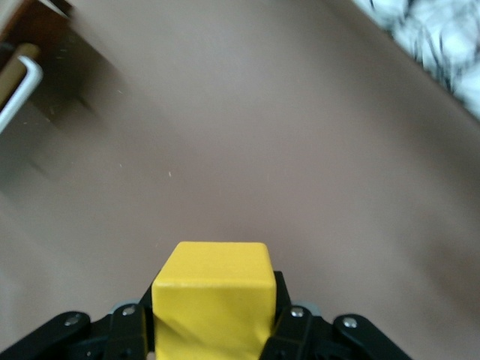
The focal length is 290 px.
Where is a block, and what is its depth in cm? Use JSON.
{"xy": [214, 289], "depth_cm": 11.3}
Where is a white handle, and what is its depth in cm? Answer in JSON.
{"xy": [34, 75], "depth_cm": 42.2}
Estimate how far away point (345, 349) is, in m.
0.100
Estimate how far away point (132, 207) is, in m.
0.583
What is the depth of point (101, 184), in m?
0.585
